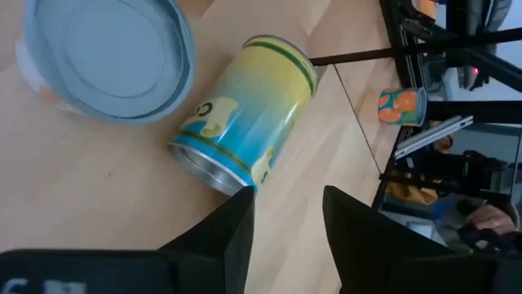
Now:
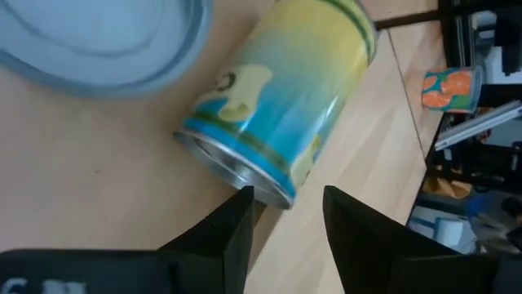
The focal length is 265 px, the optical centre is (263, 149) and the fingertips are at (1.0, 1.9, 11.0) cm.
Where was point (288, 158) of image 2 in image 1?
[250, 163]
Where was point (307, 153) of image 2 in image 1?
[263, 159]
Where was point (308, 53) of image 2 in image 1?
[264, 88]
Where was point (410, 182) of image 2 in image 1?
[365, 185]
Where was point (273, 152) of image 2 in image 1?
[240, 159]
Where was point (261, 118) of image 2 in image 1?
[231, 134]
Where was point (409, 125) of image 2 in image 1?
[359, 137]
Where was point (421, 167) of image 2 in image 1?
[374, 172]
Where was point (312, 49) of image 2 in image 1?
[267, 85]
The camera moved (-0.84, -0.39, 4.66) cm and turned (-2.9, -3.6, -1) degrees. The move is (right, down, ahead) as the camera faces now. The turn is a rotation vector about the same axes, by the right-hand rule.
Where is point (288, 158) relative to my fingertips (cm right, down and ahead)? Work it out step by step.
Match in image 1: (250, 163)
Lens distortion: small
Corrected for the turn = (250, 163) rotated by (2.9, 3.6, 1) degrees = (267, 149)
Shift in x = 267 − 288 = -21 px
Pixels from centre = 267 − 263 = 4 px
Depth = (focal length × move right − pixels from centre × move ahead) ÷ shift = (265 × (-0.84) − 4 × 4.66) ÷ (-21) = (-222.6 − 18.64) ÷ (-21) = -241.24 ÷ (-21) = 11.5 cm
Right of the camera = (x − centre x) × depth ÷ focal length = (288 − 263) × 11.5 ÷ 265 = 1.1 cm
Down from the camera = (y − centre y) × depth ÷ focal length = (158 − 149) × 11.5 ÷ 265 = 0.4 cm
Offset = (right, down, depth) − fingertips = (1.1, 0.4, 11.5) − (1.0, 1.9, 11.0) = (0.1, -1.5, 0.5) cm
Would closing now pinch that exact spot? maybe
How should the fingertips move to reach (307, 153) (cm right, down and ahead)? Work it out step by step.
Match in image 1: (263, 159)
Lens distortion: small
Corrected for the turn = (263, 159) rotated by (2.9, 3.6, 1) degrees = (280, 146)
Shift in x = 280 − 307 = -27 px
Pixels from centre = 280 − 263 = 17 px
Depth = (focal length × move right − pixels from centre × move ahead) ÷ shift = (265 × (-0.84) − 17 × 4.66) ÷ (-27) = (-222.6 − 79.22) ÷ (-27) = -301.82 ÷ (-27) = 11.2 cm
Right of the camera = (x − centre x) × depth ÷ focal length = (307 − 263) × 11.2 ÷ 265 = 1.9 cm
Down from the camera = (y − centre y) × depth ÷ focal length = (153 − 149) × 11.2 ÷ 265 = 0.2 cm
Offset = (right, down, depth) − fingertips = (1.9, 0.2, 11.2) − (1.0, 1.9, 11.0) = (0.9, -1.7, 0.2) cm
Would closing now pinch that exact spot? maybe
